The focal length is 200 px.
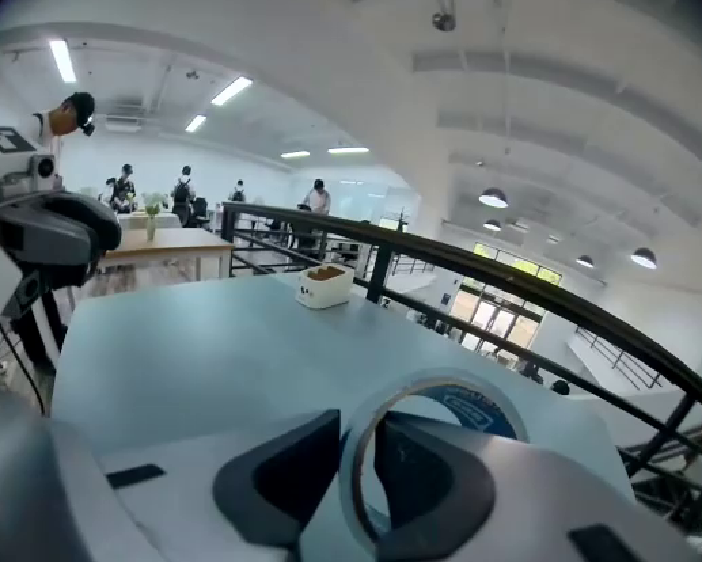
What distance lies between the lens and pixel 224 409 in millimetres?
224

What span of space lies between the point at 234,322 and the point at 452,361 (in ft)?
1.826

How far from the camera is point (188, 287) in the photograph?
0.516 m

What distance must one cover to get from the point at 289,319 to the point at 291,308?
6.3 cm

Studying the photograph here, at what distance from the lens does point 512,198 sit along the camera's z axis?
4.916 m

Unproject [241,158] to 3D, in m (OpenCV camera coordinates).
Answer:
(-3.207, -3.692, 5.319)

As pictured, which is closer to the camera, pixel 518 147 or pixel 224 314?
pixel 224 314

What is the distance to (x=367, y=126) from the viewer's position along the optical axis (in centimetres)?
276.9

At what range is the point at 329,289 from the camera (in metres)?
0.605

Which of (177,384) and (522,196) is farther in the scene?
(522,196)

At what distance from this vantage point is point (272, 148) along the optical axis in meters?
5.803

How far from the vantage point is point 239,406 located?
23.5 cm

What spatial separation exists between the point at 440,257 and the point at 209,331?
26.32 inches

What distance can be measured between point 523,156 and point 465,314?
4.801m

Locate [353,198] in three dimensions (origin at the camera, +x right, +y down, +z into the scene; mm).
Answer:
(72, -2390, 5841)

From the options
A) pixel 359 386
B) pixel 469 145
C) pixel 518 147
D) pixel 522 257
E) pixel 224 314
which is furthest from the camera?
pixel 522 257

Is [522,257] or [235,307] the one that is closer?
[235,307]

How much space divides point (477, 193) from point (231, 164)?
7.334 metres

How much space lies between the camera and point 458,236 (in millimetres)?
6289

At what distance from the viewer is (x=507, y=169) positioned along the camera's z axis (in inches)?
160.97

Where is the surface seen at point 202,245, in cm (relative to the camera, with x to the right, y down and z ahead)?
(-86.1, -23.0, 106.2)

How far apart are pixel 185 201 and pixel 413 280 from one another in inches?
255.84

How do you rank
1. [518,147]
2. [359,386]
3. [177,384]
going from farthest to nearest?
1. [518,147]
2. [359,386]
3. [177,384]
